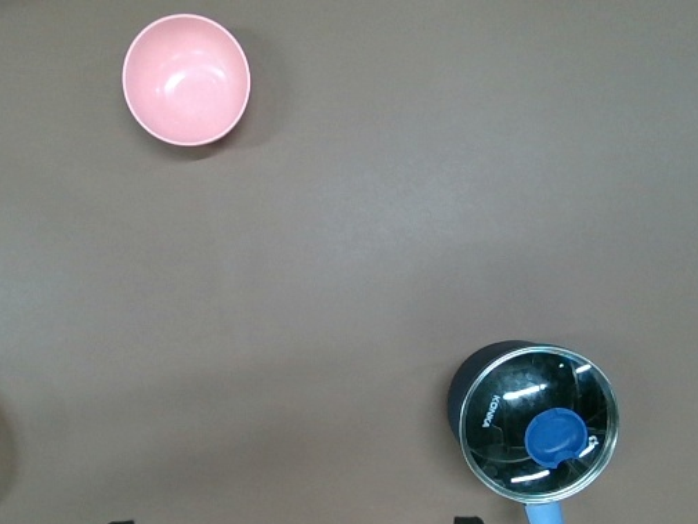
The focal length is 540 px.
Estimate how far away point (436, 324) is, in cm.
64.7
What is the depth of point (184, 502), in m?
0.676
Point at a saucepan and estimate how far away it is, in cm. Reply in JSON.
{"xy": [534, 420], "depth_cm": 53.5}
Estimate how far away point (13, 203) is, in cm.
63.6
